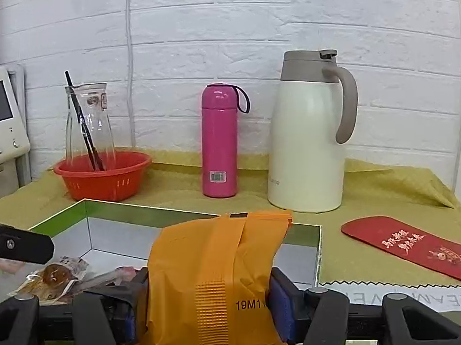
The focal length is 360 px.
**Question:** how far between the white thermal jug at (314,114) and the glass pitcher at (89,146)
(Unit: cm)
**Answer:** 39.2 centimeters

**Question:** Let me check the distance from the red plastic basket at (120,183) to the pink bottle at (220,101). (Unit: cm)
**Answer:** 22.0 centimeters

